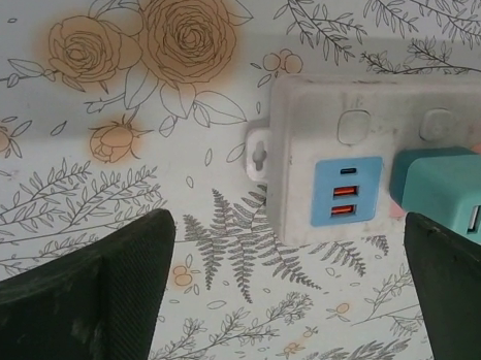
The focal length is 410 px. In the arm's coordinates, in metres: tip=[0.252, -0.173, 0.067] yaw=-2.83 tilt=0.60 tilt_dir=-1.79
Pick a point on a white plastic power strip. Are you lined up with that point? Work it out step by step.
White plastic power strip: at (319, 125)
Spot straight below the gripper: (250, 167)
Error right in the picture ~ 0.023 m
Error up in the picture ~ 0.026 m
Picture right, in the arm's axes = (cos(yaw), sin(yaw)) = (cos(-2.83), sin(-2.83)) = (-0.952, -0.307)
Picture up, in the arm's axes = (-sin(yaw), cos(yaw)) = (0.307, -0.952)
Move = error right * picture right + error up * picture up = 0.023 * (-0.952, -0.307) + 0.026 * (0.307, -0.952) = (-0.014, -0.032) m
New position = tip + move = (0.252, -0.173) + (-0.014, -0.032) = (0.238, -0.205) m
Length of the move = sqrt((-0.014)**2 + (-0.032)**2) = 0.035 m
Lined up (within 0.02 m)? 0.035 >= 0.02, so no
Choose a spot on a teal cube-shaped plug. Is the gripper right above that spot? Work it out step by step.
Teal cube-shaped plug: at (468, 193)
Spot straight below the gripper: (250, 167)
Error right in the picture ~ 0.065 m
Error up in the picture ~ 0.007 m (measured parallel to the ground, though from here the point appears below the landing spot)
Picture right, in the arm's axes = (cos(yaw), sin(yaw)) = (cos(-2.83), sin(-2.83)) = (-0.952, -0.307)
Picture up, in the arm's axes = (-sin(yaw), cos(yaw)) = (0.307, -0.952)
Move = error right * picture right + error up * picture up = 0.065 * (-0.952, -0.307) + 0.007 * (0.307, -0.952) = (-0.060, -0.027) m
New position = tip + move = (0.252, -0.173) + (-0.060, -0.027) = (0.192, -0.200) m
Length of the move = sqrt((-0.060)**2 + (-0.027)**2) = 0.066 m
Lined up (within 0.02 m)? 0.066 >= 0.02, so no
